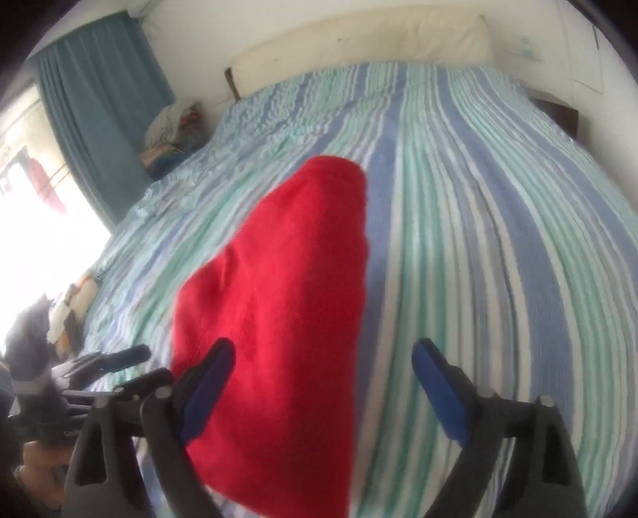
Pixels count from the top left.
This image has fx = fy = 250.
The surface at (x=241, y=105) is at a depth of 1216mm.
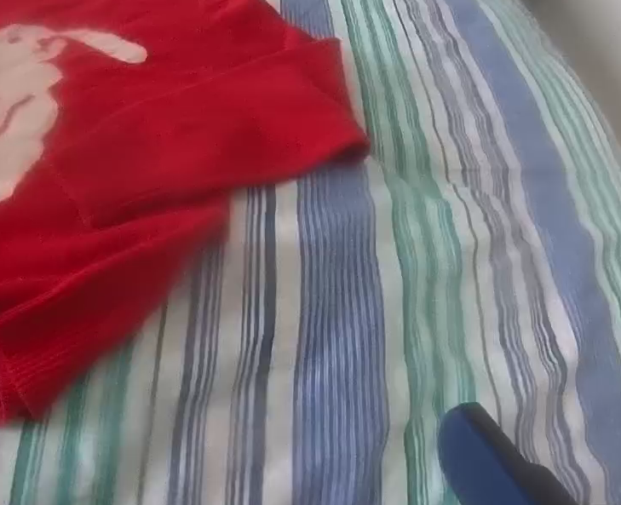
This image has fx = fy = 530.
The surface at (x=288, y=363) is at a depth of 270mm.
